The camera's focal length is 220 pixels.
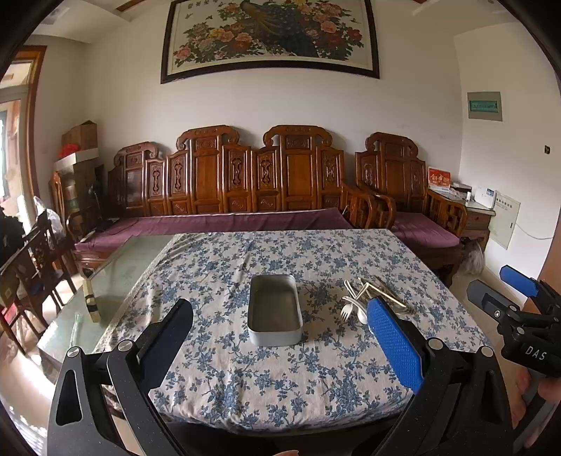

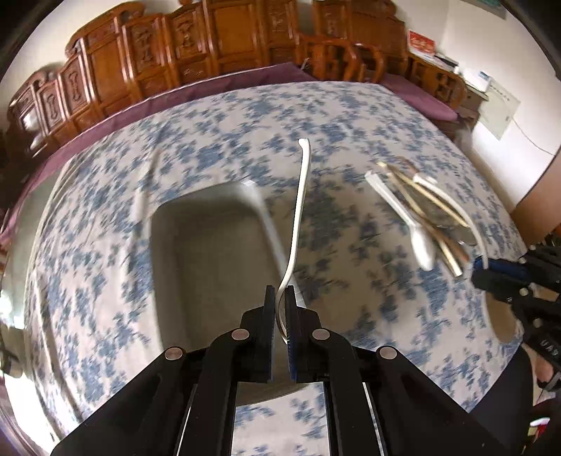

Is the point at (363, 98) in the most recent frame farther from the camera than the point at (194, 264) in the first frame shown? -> Nope
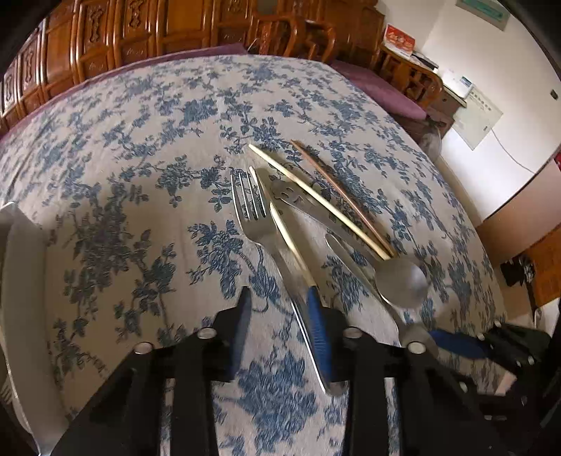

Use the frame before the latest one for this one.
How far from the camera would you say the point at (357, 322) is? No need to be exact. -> About 202 mm
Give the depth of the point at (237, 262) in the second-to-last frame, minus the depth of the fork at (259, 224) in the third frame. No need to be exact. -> 70 mm
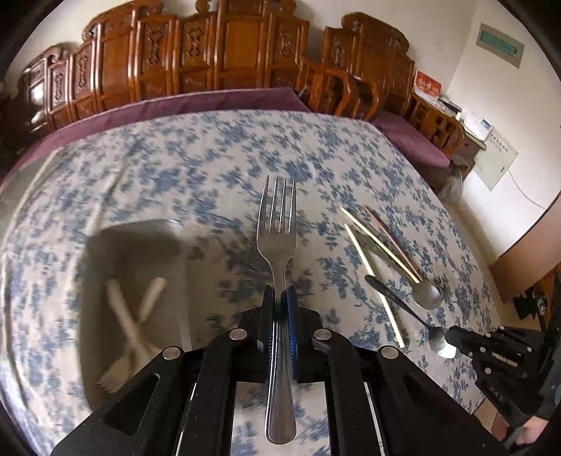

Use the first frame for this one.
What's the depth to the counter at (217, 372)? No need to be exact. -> About 373 mm
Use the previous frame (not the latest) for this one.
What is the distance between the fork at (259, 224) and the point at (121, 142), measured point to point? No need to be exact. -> About 193 mm
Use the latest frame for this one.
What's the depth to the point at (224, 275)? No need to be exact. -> About 242 mm
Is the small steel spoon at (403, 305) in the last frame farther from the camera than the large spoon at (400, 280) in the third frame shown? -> Yep
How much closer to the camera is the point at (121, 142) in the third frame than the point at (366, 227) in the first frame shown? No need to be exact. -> 941 mm
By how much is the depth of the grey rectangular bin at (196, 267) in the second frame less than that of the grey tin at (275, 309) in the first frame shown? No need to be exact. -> 321 mm
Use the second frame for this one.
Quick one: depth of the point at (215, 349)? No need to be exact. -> About 71 mm
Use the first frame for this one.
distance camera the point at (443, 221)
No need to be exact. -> About 1328 mm
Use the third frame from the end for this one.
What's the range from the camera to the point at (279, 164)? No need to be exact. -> About 315 mm
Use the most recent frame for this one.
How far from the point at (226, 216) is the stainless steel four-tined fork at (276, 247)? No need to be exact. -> About 166 mm
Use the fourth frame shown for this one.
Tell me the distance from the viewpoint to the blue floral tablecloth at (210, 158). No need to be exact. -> About 362 mm
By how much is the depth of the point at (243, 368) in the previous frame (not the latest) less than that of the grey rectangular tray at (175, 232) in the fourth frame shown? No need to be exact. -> 98 mm
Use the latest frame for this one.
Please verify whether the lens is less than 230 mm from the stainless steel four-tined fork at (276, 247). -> Yep
